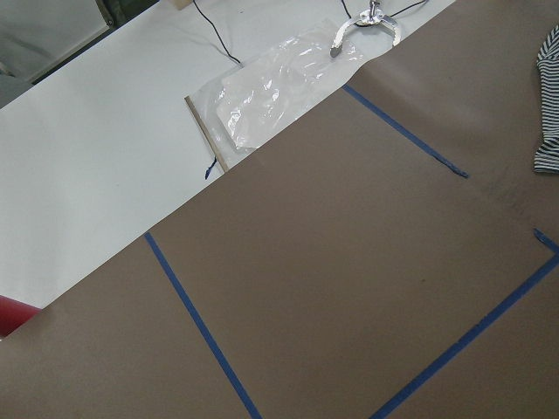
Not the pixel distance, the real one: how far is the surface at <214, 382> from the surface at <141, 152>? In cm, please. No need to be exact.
53 centimetres
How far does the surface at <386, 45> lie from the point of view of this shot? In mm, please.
836 millimetres
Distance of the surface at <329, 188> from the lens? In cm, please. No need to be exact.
60 centimetres
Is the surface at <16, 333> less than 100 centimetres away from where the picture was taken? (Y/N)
Y
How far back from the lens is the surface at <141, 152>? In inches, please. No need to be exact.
34 inches
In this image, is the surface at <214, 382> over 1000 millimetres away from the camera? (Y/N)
N
